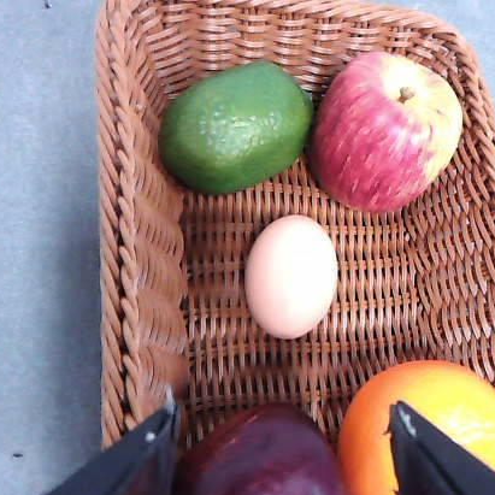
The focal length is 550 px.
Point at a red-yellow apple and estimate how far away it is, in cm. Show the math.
Pixel: (387, 133)
Edges: (349, 204), (419, 65)
Size in the image = √((419 − 349)² + (204 − 65)²) = 156 px
Physical size ≈ 7.5 cm
Distance = focal length × physical size / size in the image = 550 × 7.5 / 156 = 26.4 cm
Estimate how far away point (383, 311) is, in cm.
29.4
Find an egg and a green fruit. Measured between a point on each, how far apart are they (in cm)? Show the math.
Egg: pixel (290, 271), depth ≈ 24.3 cm
Green fruit: pixel (234, 129), depth ≈ 24.5 cm
Offset across the image ≈ 6.9 cm
Depth offset = 24.5 − 24.3 = 0.2 cm
Straight-line distance = √(offset across the image² + depth offset²) = √(6.9² + 0.2²) = 6.9 cm
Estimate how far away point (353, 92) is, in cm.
25.3
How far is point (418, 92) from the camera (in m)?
0.26
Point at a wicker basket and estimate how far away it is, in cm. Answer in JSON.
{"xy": [440, 282], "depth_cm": 29.3}
